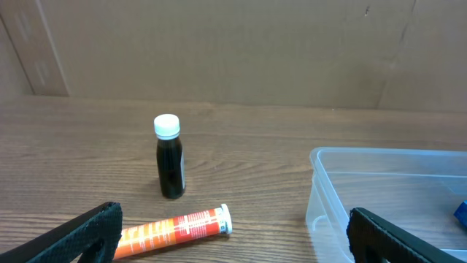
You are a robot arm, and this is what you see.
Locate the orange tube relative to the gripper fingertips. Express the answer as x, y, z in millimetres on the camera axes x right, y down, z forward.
-63, 69, 159
